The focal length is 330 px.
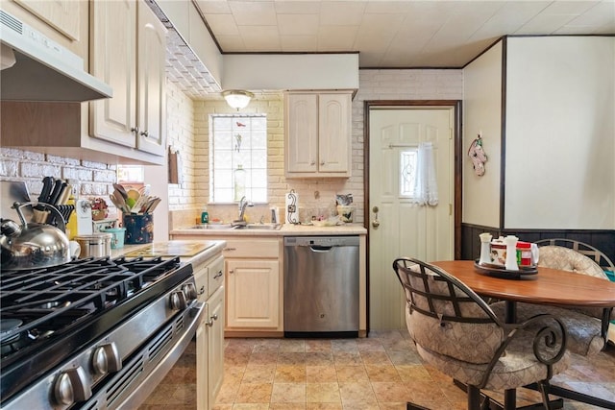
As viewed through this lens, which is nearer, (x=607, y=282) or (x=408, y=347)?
(x=607, y=282)

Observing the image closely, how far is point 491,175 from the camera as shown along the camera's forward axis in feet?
9.24

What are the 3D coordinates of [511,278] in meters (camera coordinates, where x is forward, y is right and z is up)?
(1.69, 1.05, -0.38)

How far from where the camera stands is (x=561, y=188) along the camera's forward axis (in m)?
2.64

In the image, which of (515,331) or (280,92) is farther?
(280,92)

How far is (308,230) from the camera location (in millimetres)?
2742

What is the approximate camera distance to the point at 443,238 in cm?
335

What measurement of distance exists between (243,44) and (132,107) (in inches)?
66.7

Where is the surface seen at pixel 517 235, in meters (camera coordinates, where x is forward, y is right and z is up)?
(2.70, 1.72, -0.25)

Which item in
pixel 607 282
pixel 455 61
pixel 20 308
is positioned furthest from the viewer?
pixel 455 61

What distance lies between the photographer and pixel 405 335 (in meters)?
2.98

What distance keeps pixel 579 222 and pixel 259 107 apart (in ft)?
9.79

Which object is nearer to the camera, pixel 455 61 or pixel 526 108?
pixel 526 108

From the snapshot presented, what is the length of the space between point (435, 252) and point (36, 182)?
320cm

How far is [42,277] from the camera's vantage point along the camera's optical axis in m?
0.92

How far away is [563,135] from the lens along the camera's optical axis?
8.64 ft

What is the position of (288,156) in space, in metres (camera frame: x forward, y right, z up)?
(3.04, -0.17, 0.45)

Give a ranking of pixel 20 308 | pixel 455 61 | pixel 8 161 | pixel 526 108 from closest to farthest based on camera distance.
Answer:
pixel 20 308
pixel 8 161
pixel 526 108
pixel 455 61

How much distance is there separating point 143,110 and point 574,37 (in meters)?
3.24

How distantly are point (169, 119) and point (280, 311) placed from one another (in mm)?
1845

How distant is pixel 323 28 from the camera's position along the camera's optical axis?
260cm

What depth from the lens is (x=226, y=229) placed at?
115 inches

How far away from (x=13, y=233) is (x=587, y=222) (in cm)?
354
